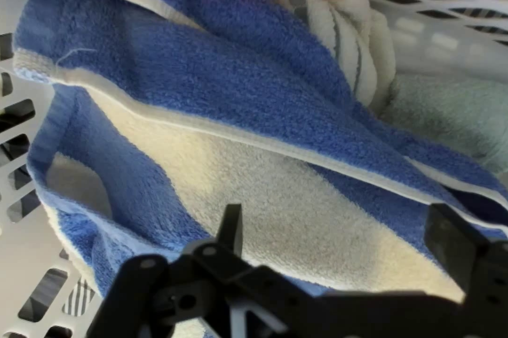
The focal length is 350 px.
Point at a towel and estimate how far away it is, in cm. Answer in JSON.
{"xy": [207, 116], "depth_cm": 18.3}
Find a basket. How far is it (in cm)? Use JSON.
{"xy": [498, 40], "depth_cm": 26.7}
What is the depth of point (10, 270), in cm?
32.7
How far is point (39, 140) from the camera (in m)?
0.26
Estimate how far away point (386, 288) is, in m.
0.23
